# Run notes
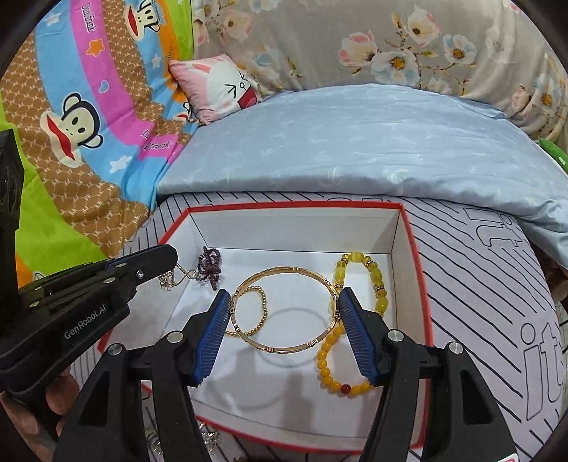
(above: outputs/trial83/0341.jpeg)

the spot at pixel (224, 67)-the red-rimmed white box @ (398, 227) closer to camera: The red-rimmed white box @ (398, 227).
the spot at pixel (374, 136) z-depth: 15 in.
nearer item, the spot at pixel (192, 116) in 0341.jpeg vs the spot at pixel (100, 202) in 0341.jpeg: The spot at pixel (100, 202) in 0341.jpeg.
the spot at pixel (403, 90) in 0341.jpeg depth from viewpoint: 27 in.
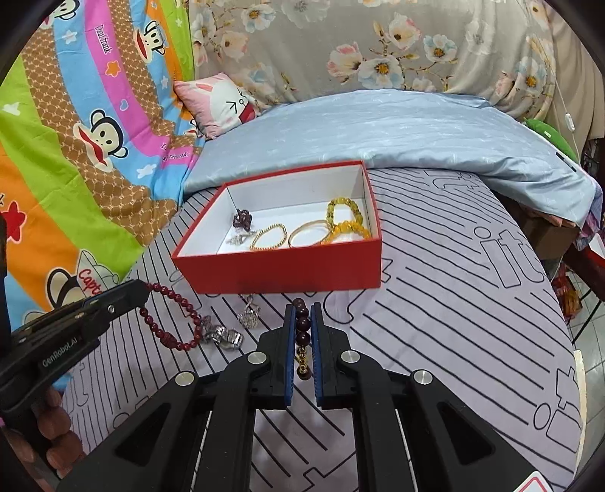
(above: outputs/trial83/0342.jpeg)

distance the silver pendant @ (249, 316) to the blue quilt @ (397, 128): 22 in.
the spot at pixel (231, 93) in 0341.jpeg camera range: 30 in.
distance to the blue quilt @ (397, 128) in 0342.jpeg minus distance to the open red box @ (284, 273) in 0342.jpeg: 11 in.
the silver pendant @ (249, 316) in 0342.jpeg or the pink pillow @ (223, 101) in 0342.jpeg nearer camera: The silver pendant.
